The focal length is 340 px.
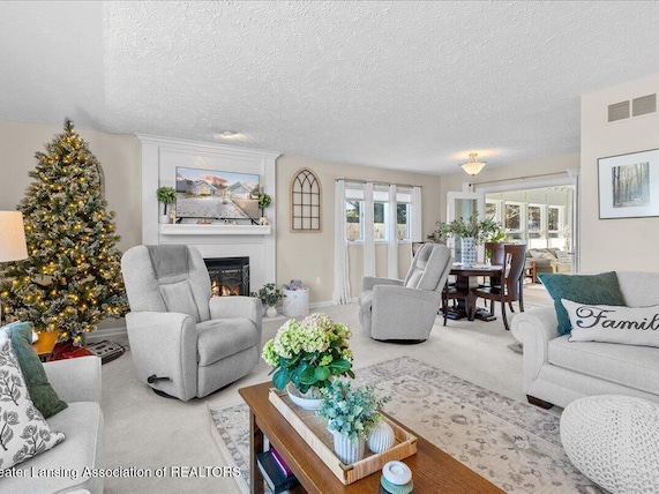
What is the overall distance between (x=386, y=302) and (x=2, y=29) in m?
3.59

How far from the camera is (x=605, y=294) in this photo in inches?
95.1

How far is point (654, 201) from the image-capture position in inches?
107

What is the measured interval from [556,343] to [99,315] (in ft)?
12.0

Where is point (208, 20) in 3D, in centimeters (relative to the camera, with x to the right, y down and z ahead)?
(-69, -128, 189)

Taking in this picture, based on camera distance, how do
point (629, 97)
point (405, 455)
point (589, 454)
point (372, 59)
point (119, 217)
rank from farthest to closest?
1. point (119, 217)
2. point (629, 97)
3. point (372, 59)
4. point (589, 454)
5. point (405, 455)

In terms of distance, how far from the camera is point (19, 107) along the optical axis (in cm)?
306

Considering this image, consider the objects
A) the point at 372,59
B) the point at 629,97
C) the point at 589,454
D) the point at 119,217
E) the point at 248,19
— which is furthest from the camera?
the point at 119,217

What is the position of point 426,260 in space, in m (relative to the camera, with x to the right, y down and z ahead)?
(1.12, 0.15, 4.02)

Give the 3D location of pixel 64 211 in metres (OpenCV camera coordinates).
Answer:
(-2.36, -0.31, 2.91)

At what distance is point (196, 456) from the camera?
177 cm

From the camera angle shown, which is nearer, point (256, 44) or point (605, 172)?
point (256, 44)

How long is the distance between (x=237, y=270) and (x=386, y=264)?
9.24 feet

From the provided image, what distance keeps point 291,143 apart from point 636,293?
365 centimetres

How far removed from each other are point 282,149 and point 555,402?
3993 mm

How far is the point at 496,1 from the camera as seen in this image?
5.98 feet

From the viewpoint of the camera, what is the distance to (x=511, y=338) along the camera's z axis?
3.82 m

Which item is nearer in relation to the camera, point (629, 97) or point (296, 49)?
point (296, 49)

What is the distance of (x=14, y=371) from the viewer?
111cm

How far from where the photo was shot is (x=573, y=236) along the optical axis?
515 cm

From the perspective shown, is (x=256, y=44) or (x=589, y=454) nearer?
(x=589, y=454)

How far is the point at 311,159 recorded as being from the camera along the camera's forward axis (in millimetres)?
5292

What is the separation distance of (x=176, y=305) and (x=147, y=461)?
3.97 ft
